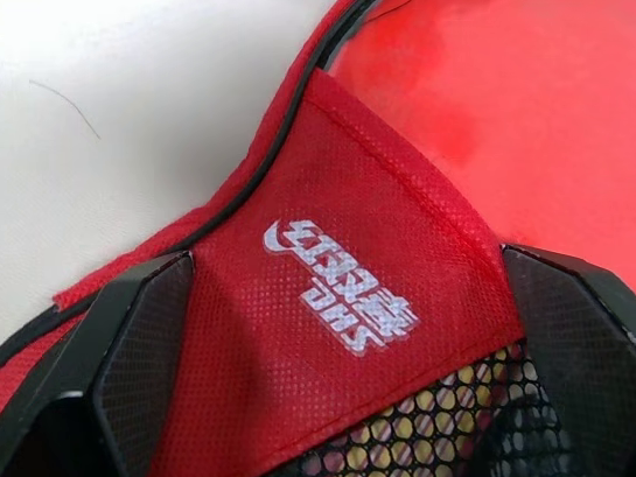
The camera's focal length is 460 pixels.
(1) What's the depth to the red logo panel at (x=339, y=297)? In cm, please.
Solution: ~9.6 centimetres.
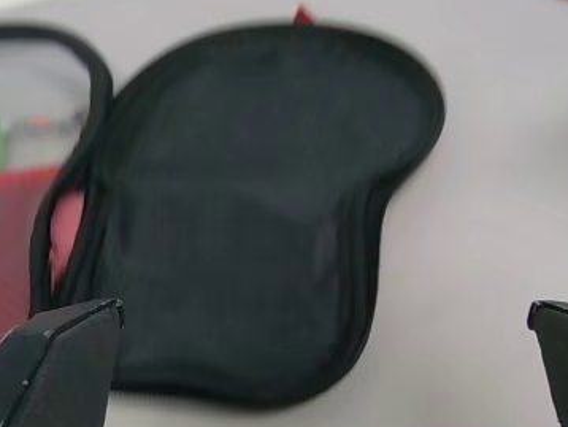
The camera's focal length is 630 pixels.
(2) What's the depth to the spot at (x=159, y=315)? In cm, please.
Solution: ~21.1 centimetres.
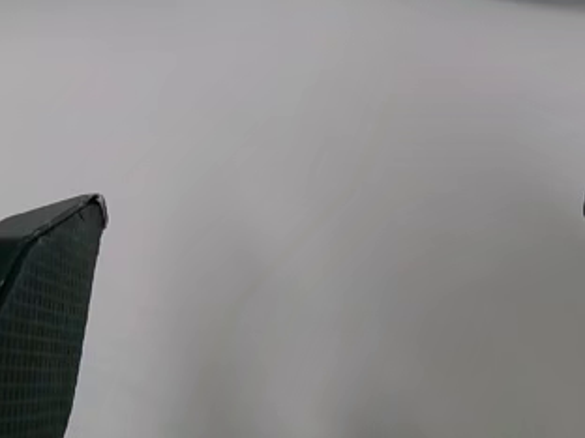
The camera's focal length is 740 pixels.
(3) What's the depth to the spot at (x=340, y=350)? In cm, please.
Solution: ~15.5 centimetres.
